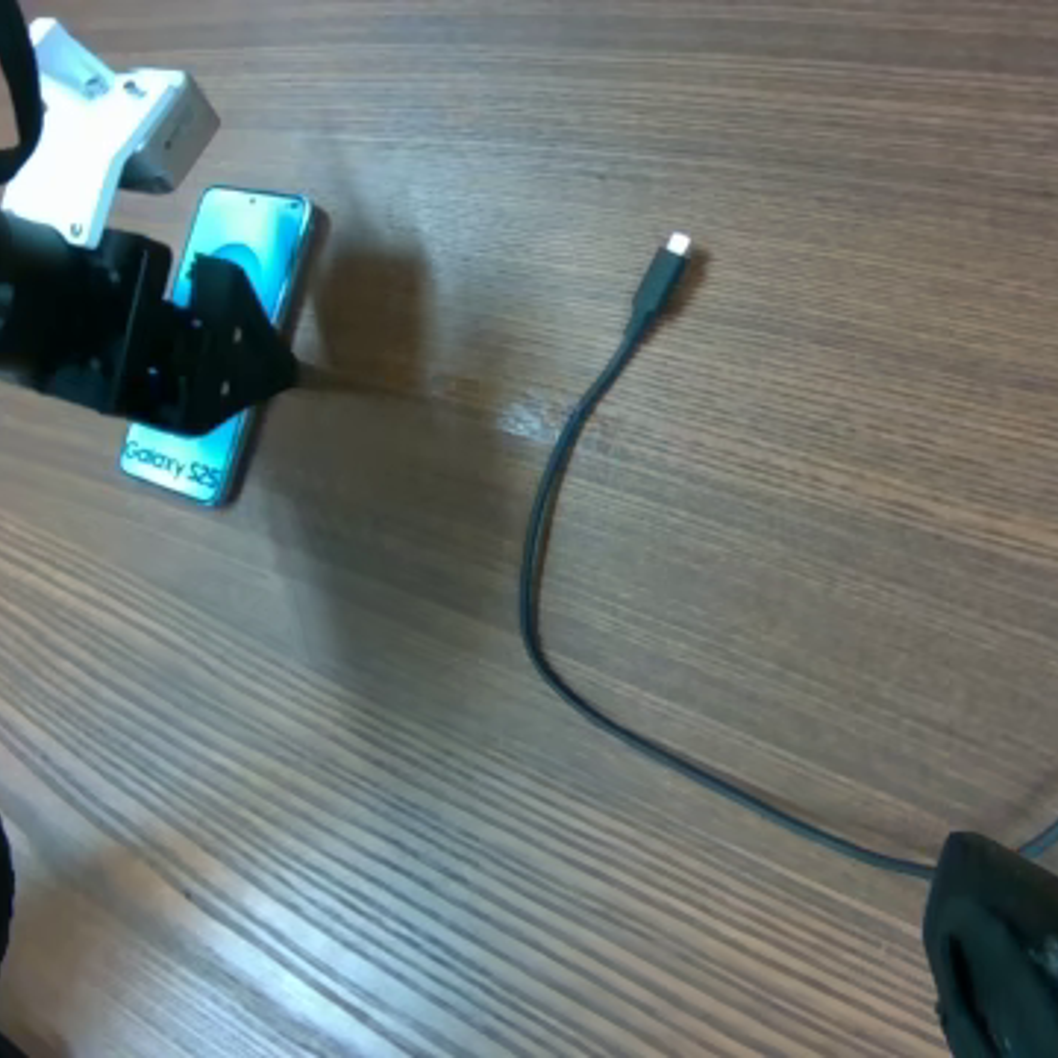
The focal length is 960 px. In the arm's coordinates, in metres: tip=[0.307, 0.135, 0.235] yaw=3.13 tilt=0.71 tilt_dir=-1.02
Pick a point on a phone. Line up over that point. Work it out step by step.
Phone: pixel (248, 221)
Where the gripper would land: (780, 738)
Offset right in the image ≈ -0.225 m
Offset up in the image ≈ 0.224 m
Image right, in the arm's axes = (cos(yaw), sin(yaw)) = (cos(3.13), sin(3.13)) = (-1.000, 0.012)
Image up, in the arm's axes = (-sin(yaw), cos(yaw)) = (-0.012, -1.000)
Move = offset right · image right + offset up · image up = -0.225 · (-1.000, 0.012) + 0.224 · (-0.012, -1.000) = (0.222, -0.227) m
Goal = tip + move = (0.307, 0.135) + (0.222, -0.227) = (0.529, -0.092) m
Distance to move = √(0.222² + (-0.227)²) = 0.318 m
Already lined up (within 0.02 m)? 0.318 ≥ 0.02, so no
